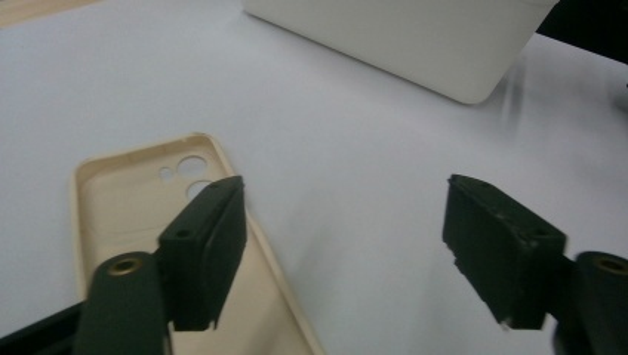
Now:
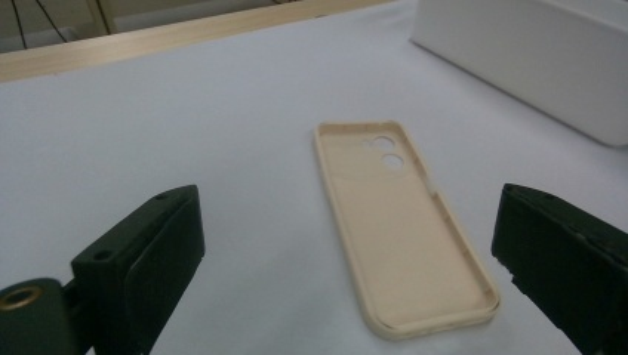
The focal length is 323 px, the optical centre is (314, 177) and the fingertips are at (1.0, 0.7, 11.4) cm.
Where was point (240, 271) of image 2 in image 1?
out of view
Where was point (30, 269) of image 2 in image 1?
out of view
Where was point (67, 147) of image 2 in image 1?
out of view
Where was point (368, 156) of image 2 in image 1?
[164, 192]
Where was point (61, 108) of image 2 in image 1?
out of view
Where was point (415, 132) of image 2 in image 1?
[238, 138]
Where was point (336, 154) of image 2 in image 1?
[113, 201]
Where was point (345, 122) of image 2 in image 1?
[126, 149]
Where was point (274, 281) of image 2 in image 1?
out of view
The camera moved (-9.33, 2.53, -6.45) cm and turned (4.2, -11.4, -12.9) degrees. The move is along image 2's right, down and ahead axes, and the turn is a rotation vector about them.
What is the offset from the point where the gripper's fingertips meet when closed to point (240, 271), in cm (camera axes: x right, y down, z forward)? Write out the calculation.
In image 1: out of view, so can't triangulate
Estimated depth ≈ 18.5 cm
Right of the camera = (x - centre x) * depth / focal length = (240 - 314) * 18.5 / 323 = -4.2 cm
Down from the camera = (y - centre y) * depth / focal length = (271 - 177) * 18.5 / 323 = 5.4 cm
From the fingertips = (right, down, depth) - fingertips = (-4.2, 5.4, 18.5) - (1.0, 0.7, 11.4) = (-5.2, 4.7, 7.1) cm
Between the fingers? no
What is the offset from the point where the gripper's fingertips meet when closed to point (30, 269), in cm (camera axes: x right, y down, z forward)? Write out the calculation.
In image 1: out of view, so can't triangulate
Estimated depth ≈ 17.0 cm
Right of the camera ≈ -15.1 cm
Down from the camera ≈ 4.9 cm
From the fingertips = (right, down, depth) - fingertips = (-15.1, 4.9, 17.0) - (1.0, 0.7, 11.4) = (-16.1, 4.2, 5.6) cm
Between the fingers? no
